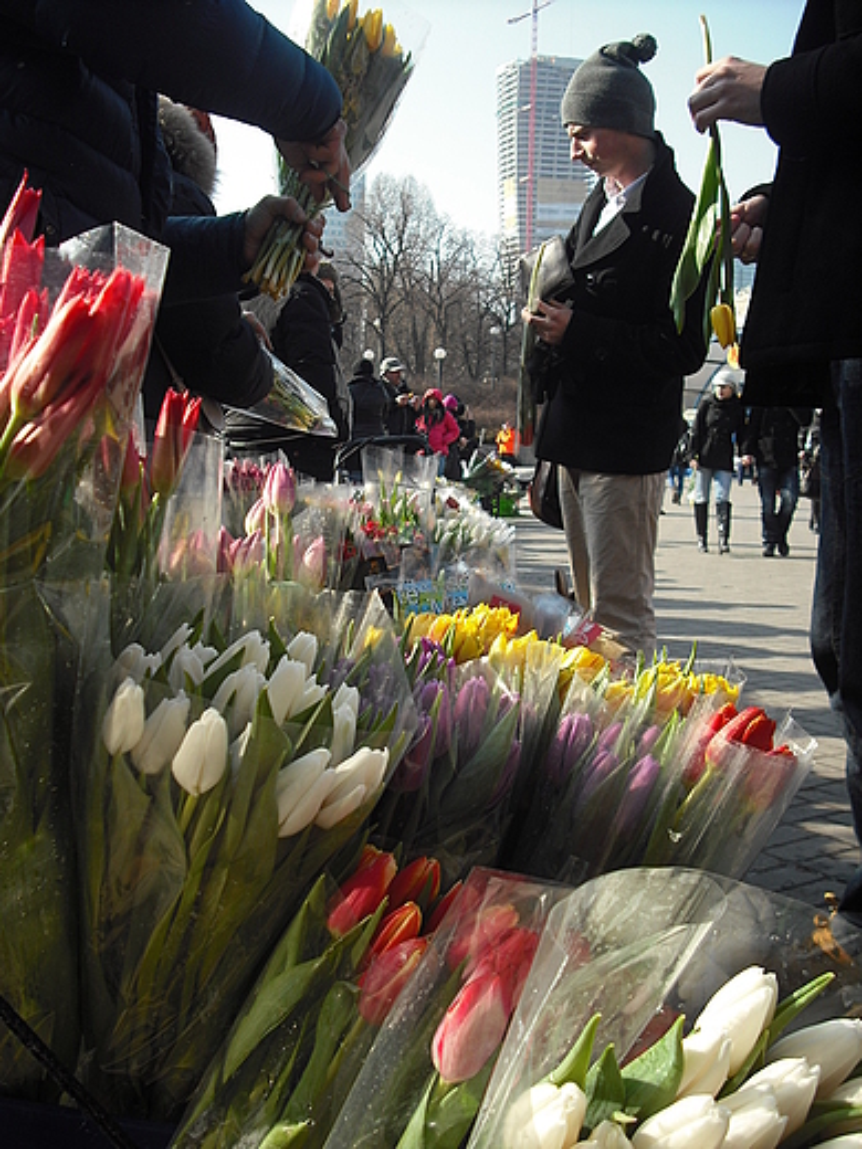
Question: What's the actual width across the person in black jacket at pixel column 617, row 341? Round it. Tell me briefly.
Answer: About 0.4 meters, judging by the image.

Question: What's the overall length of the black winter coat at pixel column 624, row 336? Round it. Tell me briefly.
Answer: Looks like 0.8 meters.

